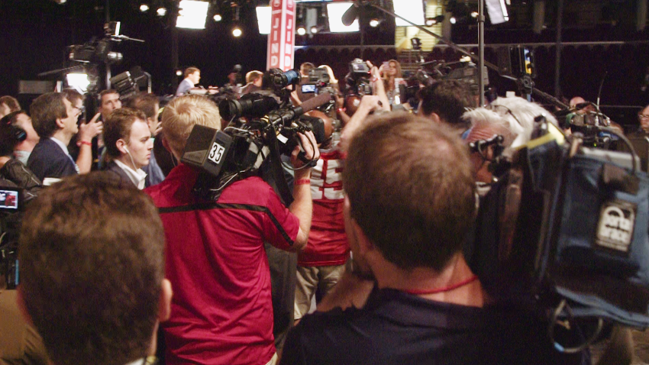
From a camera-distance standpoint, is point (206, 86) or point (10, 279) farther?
point (206, 86)

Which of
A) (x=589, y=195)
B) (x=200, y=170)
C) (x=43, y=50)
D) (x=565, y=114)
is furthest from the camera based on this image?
(x=43, y=50)

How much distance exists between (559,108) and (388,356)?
13.3ft

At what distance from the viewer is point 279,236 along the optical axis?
1876 millimetres

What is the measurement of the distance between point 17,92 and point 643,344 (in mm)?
12708

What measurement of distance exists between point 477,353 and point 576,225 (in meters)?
0.30

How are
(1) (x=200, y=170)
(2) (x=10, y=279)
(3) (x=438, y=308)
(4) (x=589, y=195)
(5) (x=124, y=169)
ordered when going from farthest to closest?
(5) (x=124, y=169) → (2) (x=10, y=279) → (1) (x=200, y=170) → (3) (x=438, y=308) → (4) (x=589, y=195)

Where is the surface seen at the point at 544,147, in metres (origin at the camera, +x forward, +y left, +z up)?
(0.86, -0.34, 0.05)

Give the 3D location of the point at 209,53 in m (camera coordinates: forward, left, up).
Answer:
(14.63, 3.08, 3.45)

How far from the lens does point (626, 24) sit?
33.0 ft

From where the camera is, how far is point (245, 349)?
1785 millimetres

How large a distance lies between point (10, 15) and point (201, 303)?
41.2 feet

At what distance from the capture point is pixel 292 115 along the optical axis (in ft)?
6.48

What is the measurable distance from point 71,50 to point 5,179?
5238mm

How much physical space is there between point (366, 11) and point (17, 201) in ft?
23.2

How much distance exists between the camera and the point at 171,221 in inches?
70.1

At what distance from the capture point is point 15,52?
12.0m

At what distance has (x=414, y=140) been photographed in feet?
3.12

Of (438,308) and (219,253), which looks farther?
(219,253)

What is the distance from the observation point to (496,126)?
1.79 meters

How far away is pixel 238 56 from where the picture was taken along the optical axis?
48.0ft

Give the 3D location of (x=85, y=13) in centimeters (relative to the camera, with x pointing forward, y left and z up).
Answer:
(1277, 559, 396)

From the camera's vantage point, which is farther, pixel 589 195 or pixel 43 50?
pixel 43 50
